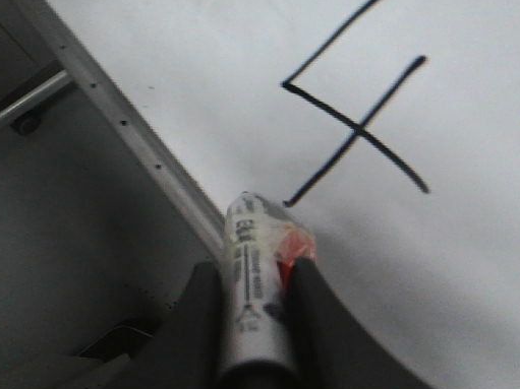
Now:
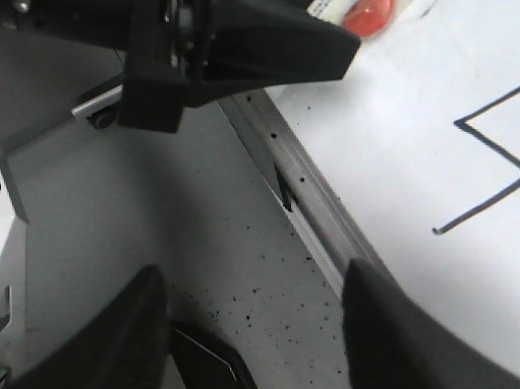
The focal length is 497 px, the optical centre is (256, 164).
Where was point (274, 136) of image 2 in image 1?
[124, 123]
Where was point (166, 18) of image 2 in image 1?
out of view
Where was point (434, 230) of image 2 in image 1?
[284, 202]
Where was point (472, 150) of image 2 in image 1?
[302, 112]
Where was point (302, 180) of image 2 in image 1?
[158, 167]
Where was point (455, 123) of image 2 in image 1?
[282, 85]
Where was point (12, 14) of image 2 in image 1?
moved
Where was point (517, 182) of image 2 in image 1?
[348, 140]
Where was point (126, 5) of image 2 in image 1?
out of view
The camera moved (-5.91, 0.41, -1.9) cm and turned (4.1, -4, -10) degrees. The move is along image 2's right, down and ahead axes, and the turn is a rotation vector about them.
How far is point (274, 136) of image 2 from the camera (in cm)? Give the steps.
Match in image 1: (124, 123)
Lens distortion: small
With the camera's turn undone = (124, 123) rotated by (-4.1, 4, 10) degrees = (167, 140)
Disparity in x = 167 - 274 = -107 px
Pixels from centre = 167 - 256 = -89 px
Depth = (focal length * move right - pixels from centre * move ahead) / disparity = (497 * (-5.91) - (-89) * (-1.9)) / (-107) = (-2937.27 - 169.1) / (-107) = -3106.37 / (-107) = 29.0 cm
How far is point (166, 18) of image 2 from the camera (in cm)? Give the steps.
Match in image 1: out of view, so can't triangulate
Depth ≈ 15.6 cm
